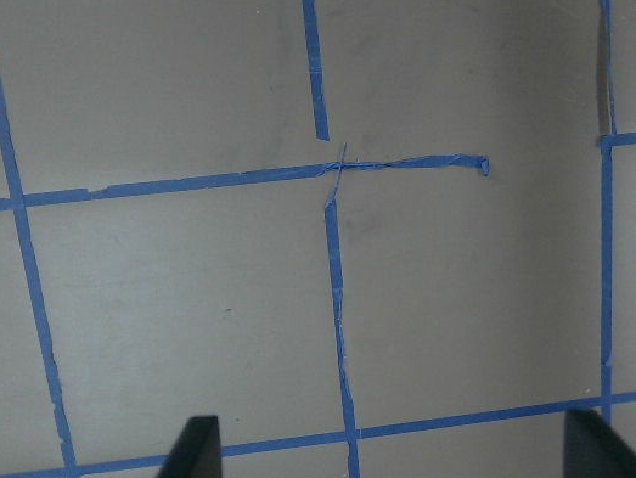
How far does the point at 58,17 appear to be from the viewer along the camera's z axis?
0.425 metres

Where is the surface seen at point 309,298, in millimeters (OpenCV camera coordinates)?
(-7, 50, 481)

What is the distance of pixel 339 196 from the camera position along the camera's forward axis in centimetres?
46.2

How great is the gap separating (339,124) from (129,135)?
165 millimetres

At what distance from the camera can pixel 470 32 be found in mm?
437

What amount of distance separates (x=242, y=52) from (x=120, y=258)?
19.2 centimetres

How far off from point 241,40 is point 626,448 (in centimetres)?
38.9

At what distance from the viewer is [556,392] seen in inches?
20.02

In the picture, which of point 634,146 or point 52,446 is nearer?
point 634,146

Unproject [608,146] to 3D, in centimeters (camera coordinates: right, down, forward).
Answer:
(24.4, -7.7, 46.0)

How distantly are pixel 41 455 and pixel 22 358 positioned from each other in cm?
9.0

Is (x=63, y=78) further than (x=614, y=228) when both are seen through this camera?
No

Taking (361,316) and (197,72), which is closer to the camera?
(197,72)

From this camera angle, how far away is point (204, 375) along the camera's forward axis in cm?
49.2

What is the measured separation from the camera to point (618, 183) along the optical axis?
0.467 m

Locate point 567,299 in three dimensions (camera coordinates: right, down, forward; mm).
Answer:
(220, 54, 489)

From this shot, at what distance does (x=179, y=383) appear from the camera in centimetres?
49.3

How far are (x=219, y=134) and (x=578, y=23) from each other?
30.0 centimetres

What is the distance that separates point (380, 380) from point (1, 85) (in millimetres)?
385

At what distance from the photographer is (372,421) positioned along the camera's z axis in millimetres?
508

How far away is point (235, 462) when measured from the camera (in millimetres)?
512
